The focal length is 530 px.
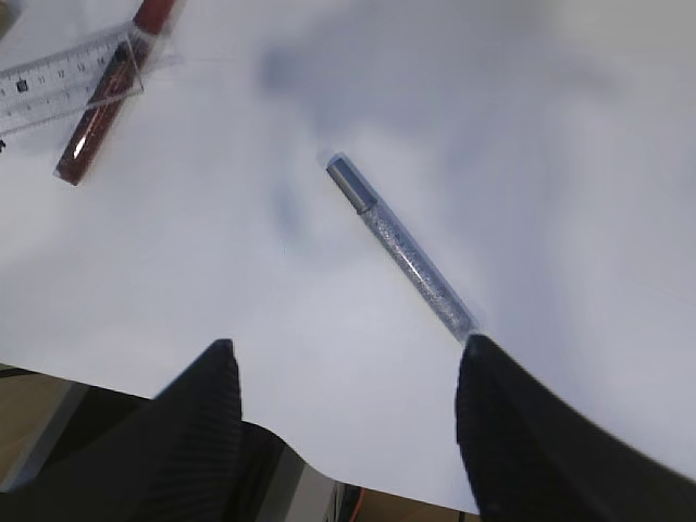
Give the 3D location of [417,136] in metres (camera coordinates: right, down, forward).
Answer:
(0.038, -0.059, 0.300)

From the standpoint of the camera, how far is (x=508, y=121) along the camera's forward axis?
0.970 feet

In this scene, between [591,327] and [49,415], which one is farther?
[49,415]

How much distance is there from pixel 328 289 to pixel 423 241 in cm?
6.3

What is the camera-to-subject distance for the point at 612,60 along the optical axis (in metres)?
0.287

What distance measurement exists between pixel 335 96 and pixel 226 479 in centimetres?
23.1

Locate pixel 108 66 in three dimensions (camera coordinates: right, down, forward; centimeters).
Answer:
(-13.7, -9.8, 30.4)

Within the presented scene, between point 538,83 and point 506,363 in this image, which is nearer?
point 506,363

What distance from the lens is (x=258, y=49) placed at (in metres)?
0.298

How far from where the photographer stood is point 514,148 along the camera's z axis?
0.298 meters

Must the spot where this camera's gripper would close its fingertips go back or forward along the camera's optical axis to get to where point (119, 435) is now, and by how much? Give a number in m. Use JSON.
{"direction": "back", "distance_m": 0.042}

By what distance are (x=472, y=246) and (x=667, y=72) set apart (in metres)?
0.137

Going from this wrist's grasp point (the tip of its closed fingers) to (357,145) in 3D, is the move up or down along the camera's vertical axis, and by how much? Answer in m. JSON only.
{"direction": "up", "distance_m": 0.080}

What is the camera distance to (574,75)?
0.949 feet

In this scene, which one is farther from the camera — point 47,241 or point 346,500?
point 346,500

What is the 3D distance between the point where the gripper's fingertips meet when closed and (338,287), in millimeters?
197

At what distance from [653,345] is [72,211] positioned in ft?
1.149

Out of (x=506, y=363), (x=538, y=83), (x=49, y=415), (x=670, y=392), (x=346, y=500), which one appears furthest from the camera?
(x=346, y=500)

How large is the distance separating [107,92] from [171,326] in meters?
0.141

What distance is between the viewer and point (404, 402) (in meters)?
0.328

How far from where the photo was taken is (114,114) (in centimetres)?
30.5

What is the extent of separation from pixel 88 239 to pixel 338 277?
0.153 m

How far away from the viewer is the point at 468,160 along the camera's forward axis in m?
0.301

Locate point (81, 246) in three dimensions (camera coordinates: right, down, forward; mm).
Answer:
(-163, 3, 325)

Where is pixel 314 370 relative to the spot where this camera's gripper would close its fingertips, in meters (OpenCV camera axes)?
(-0.021, 0.054, 0.207)

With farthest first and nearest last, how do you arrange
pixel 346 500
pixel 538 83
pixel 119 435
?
1. pixel 346 500
2. pixel 538 83
3. pixel 119 435

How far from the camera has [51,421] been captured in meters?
0.643
